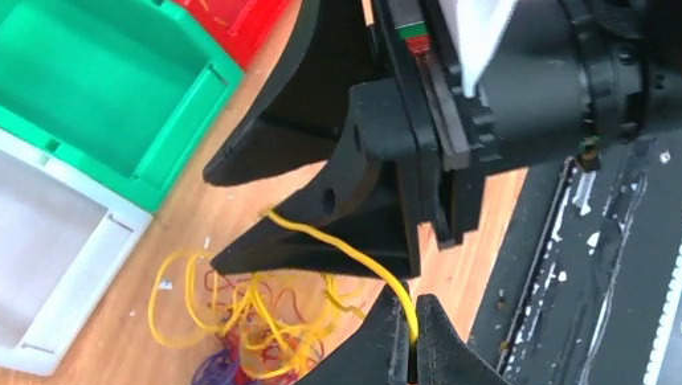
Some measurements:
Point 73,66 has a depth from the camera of 45.3 cm.
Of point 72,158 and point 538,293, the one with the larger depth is point 538,293.
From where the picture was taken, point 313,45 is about 19.0 cm away.
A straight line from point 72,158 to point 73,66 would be 12.3 cm long.
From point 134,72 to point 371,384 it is 42.3 cm.
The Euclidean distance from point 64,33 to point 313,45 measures 33.8 cm.
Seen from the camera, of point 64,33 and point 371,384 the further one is point 64,33.
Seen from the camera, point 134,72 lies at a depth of 45.6 cm.
